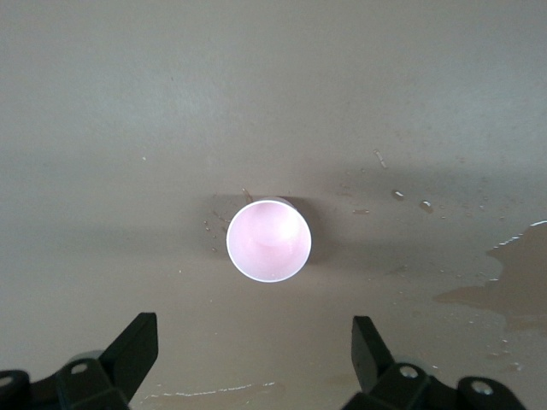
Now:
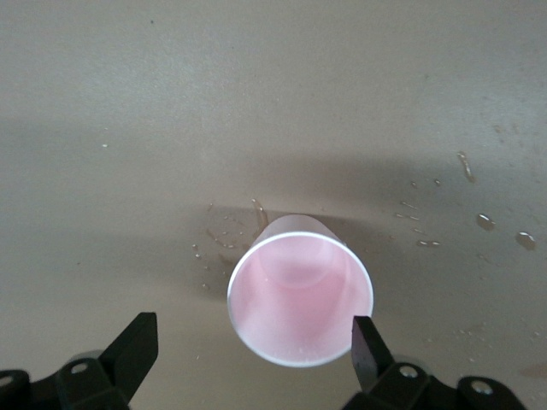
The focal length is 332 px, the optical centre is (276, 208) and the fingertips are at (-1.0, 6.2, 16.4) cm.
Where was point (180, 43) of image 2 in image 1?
[190, 91]
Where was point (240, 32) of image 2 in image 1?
[228, 82]
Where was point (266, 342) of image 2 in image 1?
[252, 271]
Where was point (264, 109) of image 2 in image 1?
[246, 129]
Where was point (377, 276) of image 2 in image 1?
[328, 235]
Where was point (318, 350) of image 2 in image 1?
[283, 273]
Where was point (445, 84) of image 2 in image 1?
[361, 107]
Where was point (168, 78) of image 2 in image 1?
[183, 113]
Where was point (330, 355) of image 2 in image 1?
[289, 275]
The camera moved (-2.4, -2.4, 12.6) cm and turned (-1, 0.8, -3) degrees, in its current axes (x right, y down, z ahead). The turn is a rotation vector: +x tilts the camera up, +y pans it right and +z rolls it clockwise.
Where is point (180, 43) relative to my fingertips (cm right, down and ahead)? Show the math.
Same point in image 1: (190, 91)
Lens distortion: small
With the camera's turn undone = (190, 91) rotated by (1, -0.8, 3) degrees = (191, 79)
Shift in y = 79 - 43 = 36 px
Pixels from centre = 79 - 208 = -129 px
Depth = (focal length * move down - pixels from centre * move ahead) / shift = (332 * (-2.4) - (-129) * 12.6) / 36 = (-796.8 - (-1625.4)) / 36 = 828.6 / 36 = 23.0 cm
Right of the camera = (x - centre x) * depth / focal length = (180 - 276) * 23.0 / 332 = -6.7 cm
Down from the camera = (y - centre y) * depth / focal length = (43 - 208) * 23.0 / 332 = -11.4 cm
From the fingertips = (right, down, depth) - fingertips = (-6.7, -11.4, 23.0) - (-1.0, 6.2, 16.4) = (-5.7, -17.6, 6.6) cm
Would closing now pinch that exact spot? no
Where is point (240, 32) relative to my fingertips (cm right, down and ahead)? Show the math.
Same point in image 1: (228, 82)
Lens distortion: small
With the camera's turn undone = (228, 82) rotated by (1, -0.8, 3) degrees = (230, 73)
Shift in y = 73 - 32 = 41 px
Pixels from centre = 73 - 208 = -135 px
Depth = (focal length * move down - pixels from centre * move ahead) / shift = (332 * (-2.4) - (-135) * 12.6) / 41 = (-796.8 - (-1701)) / 41 = 904.2 / 41 = 22.1 cm
Right of the camera = (x - centre x) * depth / focal length = (240 - 276) * 22.1 / 332 = -2.4 cm
Down from the camera = (y - centre y) * depth / focal length = (32 - 208) * 22.1 / 332 = -11.7 cm
From the fingertips = (right, down, depth) - fingertips = (-2.4, -11.7, 22.1) - (-1.0, 6.2, 16.4) = (-1.4, -17.9, 5.7) cm
Would closing now pinch that exact spot? no
